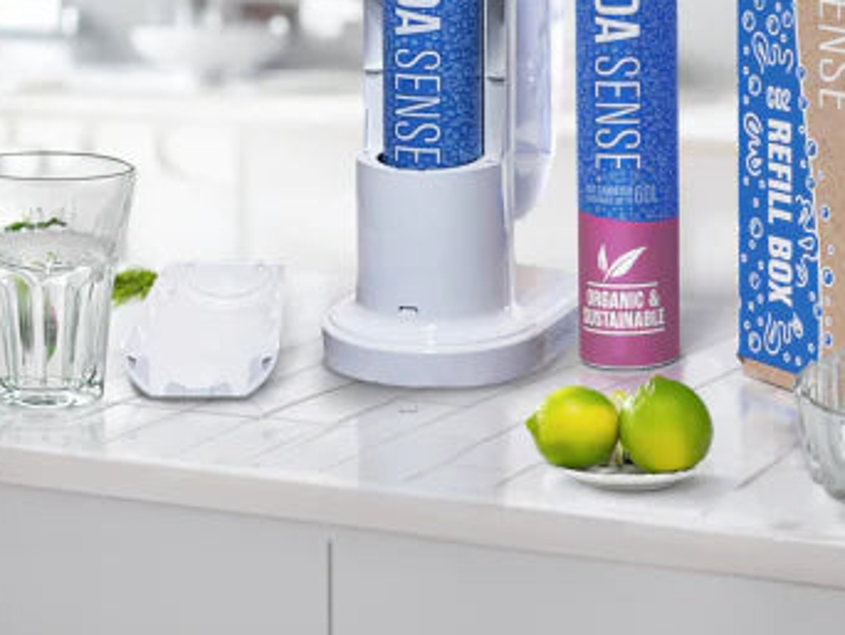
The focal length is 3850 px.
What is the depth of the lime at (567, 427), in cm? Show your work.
Edges: (526, 426), (619, 426)
Real span ≈ 5.1 cm
Span in pixels = 619 − 526 = 93 px
Depth = focal length × real span ÷ span in pixels = 3850 × 5.1 ÷ 93 = 211.1 cm
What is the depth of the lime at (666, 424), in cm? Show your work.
Edges: (660, 375), (660, 474)
Real span ≈ 5.4 cm
Span in pixels = 474 − 375 = 99 px
Depth = focal length × real span ÷ span in pixels = 3850 × 5.4 ÷ 99 = 210.0 cm
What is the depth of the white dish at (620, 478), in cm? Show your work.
Edges: (561, 474), (697, 474)
Real span ≈ 7.5 cm
Span in pixels = 697 − 561 = 136 px
Depth = focal length × real span ÷ span in pixels = 3850 × 7.5 ÷ 136 = 212.3 cm
